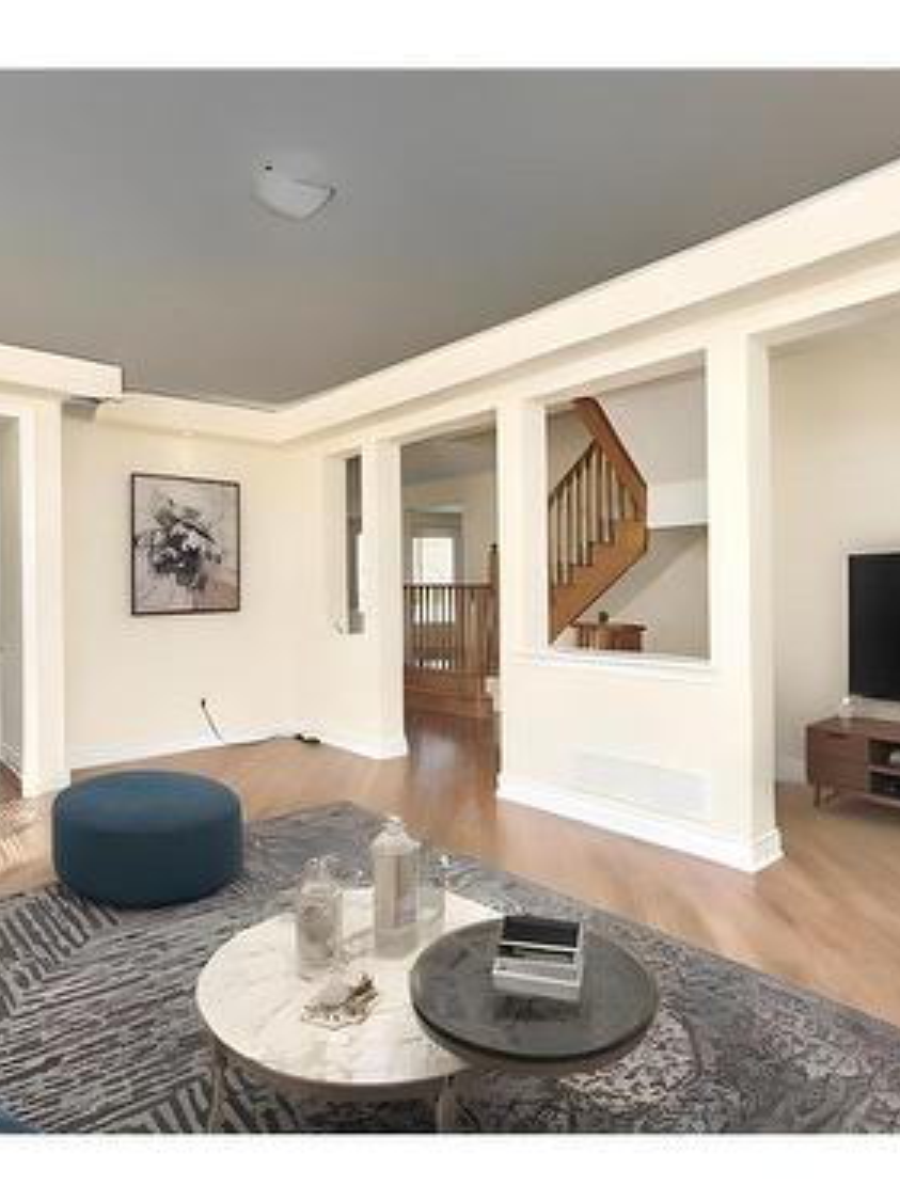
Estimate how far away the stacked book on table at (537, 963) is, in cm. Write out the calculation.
Edge pixels: (492, 959), (584, 959)
Actual span ~ 19.9 cm
Apparent span = 584 - 492 = 92 px
Focal length ~ 730 px
Depth = focal length * actual span / apparent span = 730 * 19.9 / 92 = 157.9 cm
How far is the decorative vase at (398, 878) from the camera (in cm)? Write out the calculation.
Edge pixels: (394, 817), (394, 957)
Actual span ~ 36.3 cm
Apparent span = 957 - 817 = 140 px
Depth = focal length * actual span / apparent span = 730 * 36.3 / 140 = 189.3 cm
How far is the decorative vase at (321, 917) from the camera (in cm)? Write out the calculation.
Edge pixels: (317, 856), (317, 977)
Actual span ~ 30.0 cm
Apparent span = 977 - 856 = 121 px
Depth = focal length * actual span / apparent span = 730 * 30.0 / 121 = 181.0 cm
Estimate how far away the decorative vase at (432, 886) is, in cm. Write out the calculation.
Edge pixels: (429, 847), (425, 940)
Actual span ~ 25.4 cm
Apparent span = sqrt((429 - 425)**2 + (940 - 847)**2) = 93 px
Depth = focal length * actual span / apparent span = 730 * 25.4 / 93 = 199.4 cm
